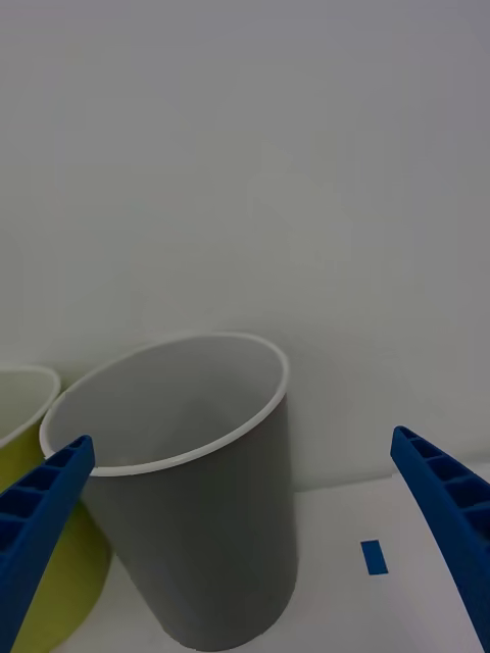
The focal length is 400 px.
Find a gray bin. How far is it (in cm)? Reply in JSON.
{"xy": [190, 480], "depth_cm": 25.8}
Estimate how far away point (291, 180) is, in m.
0.375
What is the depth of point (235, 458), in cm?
26.8
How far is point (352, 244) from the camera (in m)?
0.396
